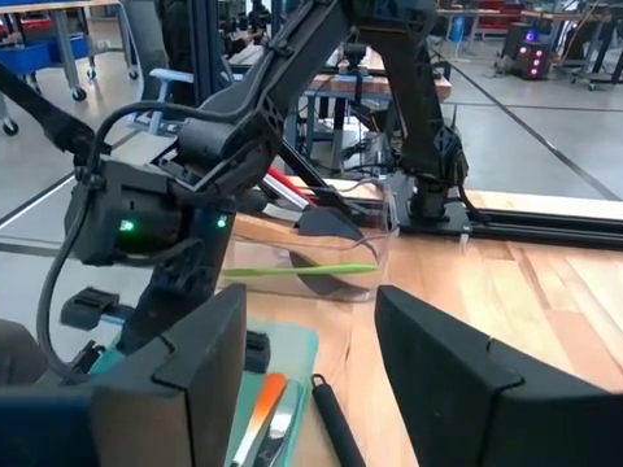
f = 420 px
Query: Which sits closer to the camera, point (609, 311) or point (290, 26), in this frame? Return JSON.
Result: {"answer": "point (290, 26)"}
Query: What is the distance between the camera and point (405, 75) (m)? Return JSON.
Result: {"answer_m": 0.523}
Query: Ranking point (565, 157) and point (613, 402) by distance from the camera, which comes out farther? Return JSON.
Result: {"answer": "point (565, 157)"}
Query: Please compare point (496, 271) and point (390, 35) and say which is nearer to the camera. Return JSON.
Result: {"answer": "point (390, 35)"}
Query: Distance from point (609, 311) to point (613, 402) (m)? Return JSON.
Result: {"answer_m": 0.623}
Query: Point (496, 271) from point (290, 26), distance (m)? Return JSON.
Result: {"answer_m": 0.452}
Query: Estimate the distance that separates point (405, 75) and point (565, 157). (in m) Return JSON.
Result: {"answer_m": 3.548}
